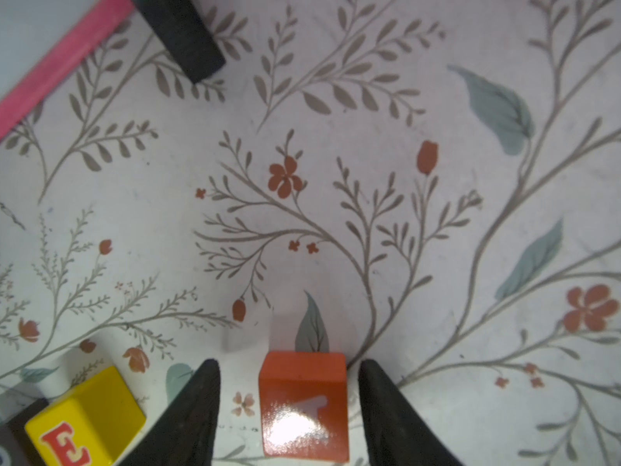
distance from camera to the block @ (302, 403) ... 87 millimeters
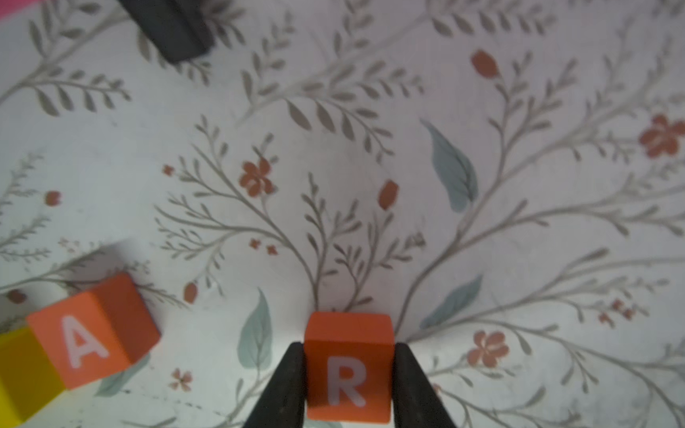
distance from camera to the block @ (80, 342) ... 97 millimeters
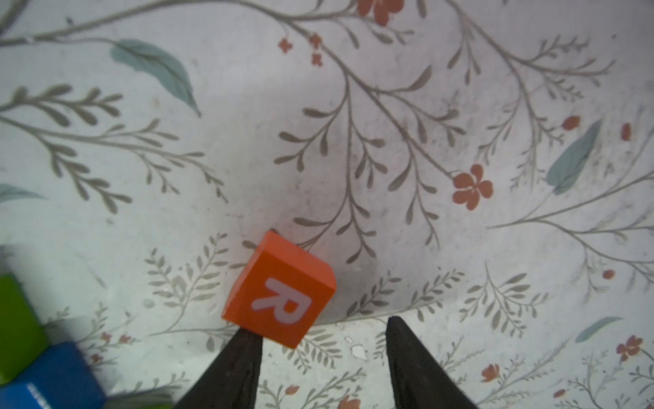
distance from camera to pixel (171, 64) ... 71 millimeters
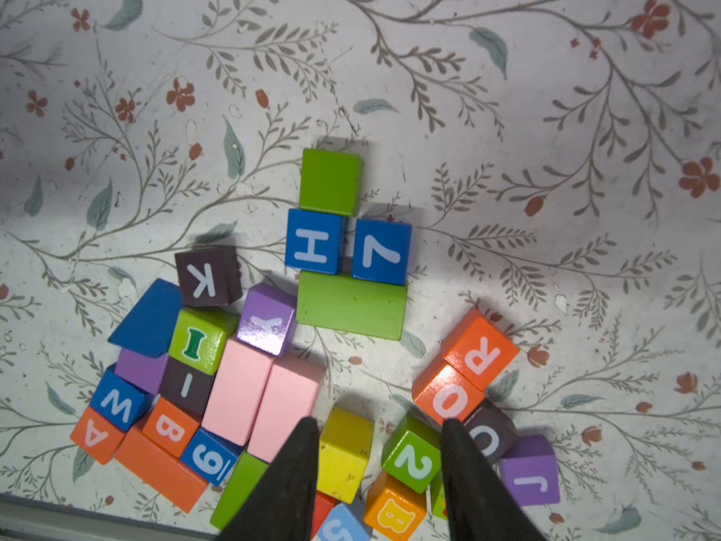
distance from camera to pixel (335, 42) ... 160 millimeters
